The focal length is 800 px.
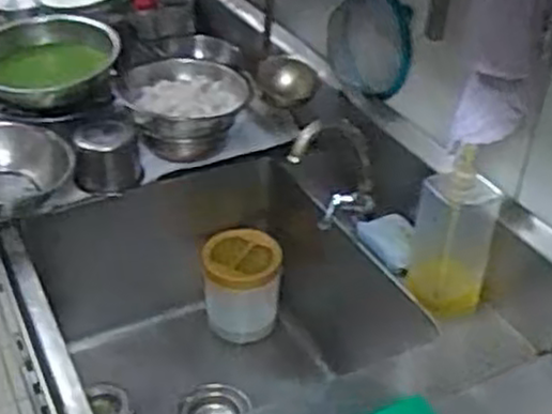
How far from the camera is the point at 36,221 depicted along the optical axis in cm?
147.6

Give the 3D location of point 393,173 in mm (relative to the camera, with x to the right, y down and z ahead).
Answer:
(200, -57, 1378)

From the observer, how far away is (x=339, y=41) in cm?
148.3

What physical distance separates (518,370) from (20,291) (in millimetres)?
742

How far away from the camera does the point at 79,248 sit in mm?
1542

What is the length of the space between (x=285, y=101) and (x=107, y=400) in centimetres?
64.3

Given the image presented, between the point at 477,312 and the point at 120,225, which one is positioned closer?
the point at 477,312

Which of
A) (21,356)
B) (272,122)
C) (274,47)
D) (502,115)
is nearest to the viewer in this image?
(502,115)

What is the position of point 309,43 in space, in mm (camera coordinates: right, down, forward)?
(66, -324, 1581)

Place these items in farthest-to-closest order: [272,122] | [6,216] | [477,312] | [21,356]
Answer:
[21,356], [272,122], [6,216], [477,312]

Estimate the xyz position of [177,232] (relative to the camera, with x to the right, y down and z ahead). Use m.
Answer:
(-0.198, 0.051, 1.582)

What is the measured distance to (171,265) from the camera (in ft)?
5.324

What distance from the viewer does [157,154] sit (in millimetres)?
1504

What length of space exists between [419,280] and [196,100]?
1.908 feet

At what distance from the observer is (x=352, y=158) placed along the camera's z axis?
1.476 m

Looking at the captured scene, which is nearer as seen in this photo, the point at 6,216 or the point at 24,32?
the point at 6,216

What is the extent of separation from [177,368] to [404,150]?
0.677m

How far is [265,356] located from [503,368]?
679mm

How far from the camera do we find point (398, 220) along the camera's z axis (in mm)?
1344

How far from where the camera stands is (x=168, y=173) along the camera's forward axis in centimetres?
152.6

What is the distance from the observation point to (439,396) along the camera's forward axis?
1029mm

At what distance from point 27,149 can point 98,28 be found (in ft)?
1.092
